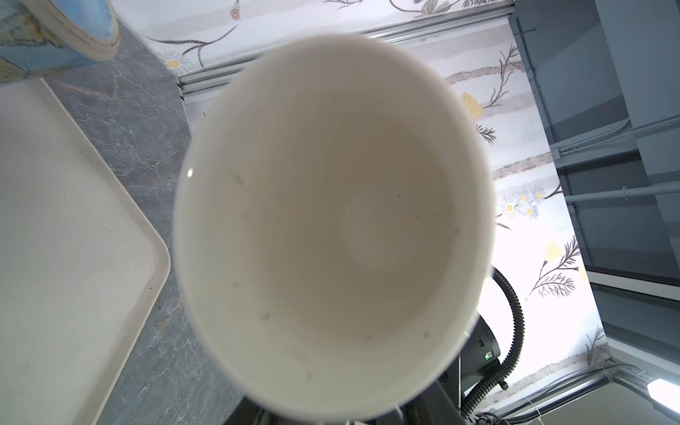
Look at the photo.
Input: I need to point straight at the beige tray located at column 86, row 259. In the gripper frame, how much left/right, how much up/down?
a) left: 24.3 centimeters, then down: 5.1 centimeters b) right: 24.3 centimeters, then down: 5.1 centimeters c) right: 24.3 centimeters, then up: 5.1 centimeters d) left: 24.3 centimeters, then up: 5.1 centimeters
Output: a
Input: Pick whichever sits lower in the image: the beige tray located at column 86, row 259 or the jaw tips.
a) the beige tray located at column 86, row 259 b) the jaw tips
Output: b
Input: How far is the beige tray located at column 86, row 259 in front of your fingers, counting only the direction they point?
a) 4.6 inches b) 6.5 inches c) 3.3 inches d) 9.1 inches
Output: a
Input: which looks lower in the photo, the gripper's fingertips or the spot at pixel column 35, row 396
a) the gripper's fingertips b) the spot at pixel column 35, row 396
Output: b
